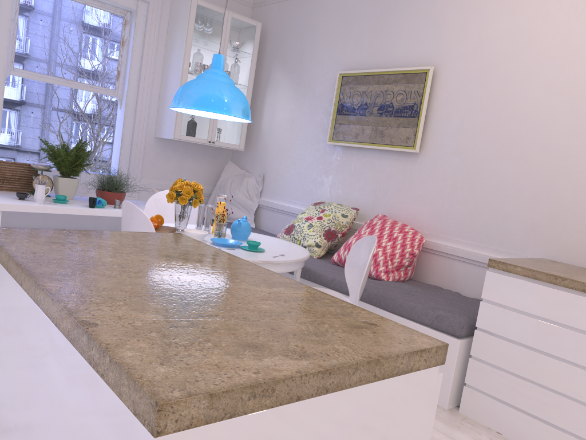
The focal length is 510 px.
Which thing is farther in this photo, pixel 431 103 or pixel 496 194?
pixel 431 103

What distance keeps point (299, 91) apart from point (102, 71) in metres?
1.86

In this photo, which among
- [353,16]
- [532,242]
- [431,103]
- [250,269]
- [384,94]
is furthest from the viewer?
[353,16]

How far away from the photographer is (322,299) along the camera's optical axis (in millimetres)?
1261

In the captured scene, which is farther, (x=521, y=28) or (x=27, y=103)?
(x=27, y=103)

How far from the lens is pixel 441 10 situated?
12.2ft

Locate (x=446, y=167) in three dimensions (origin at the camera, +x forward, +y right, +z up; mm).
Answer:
(3633, 1100, 375)

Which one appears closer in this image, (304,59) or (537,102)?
(537,102)

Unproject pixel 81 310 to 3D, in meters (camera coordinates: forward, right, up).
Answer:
(0.91, -0.38, -0.16)

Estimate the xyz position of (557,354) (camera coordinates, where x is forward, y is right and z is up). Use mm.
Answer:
(2356, 1229, -626)

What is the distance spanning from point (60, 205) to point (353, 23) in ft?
9.23

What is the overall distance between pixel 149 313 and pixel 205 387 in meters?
0.31

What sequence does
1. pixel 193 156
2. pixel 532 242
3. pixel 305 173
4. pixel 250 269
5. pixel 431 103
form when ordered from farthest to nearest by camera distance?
pixel 193 156, pixel 305 173, pixel 431 103, pixel 532 242, pixel 250 269

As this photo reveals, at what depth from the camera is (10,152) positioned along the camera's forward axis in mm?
7229

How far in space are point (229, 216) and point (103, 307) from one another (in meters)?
4.27

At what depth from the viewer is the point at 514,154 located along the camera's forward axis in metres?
3.27

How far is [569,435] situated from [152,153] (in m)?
4.17

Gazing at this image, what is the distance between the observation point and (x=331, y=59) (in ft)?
15.0

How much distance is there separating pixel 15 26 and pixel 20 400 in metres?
4.12

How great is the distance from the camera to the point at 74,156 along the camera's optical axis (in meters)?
4.00

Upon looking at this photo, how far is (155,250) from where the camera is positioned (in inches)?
60.4

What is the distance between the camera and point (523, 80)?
324cm

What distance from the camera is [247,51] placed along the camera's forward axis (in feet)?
16.8
